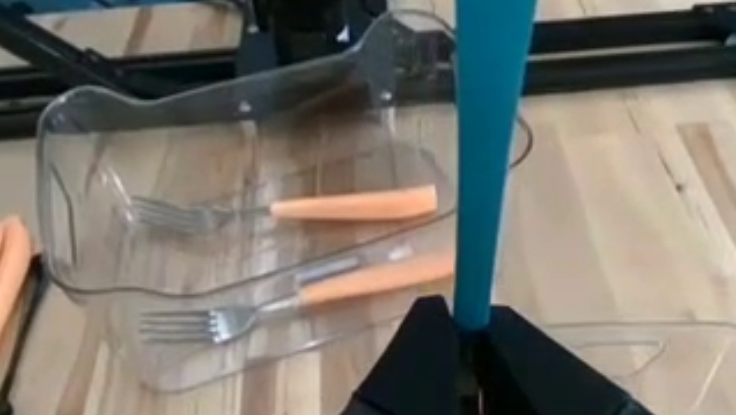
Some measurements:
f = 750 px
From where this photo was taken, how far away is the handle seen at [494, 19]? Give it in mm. 70mm
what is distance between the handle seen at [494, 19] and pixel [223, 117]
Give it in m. 0.509m
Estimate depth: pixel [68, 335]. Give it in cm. 46.7cm
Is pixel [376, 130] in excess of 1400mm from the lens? no
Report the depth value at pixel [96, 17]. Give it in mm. 731mm
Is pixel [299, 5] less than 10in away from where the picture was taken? no
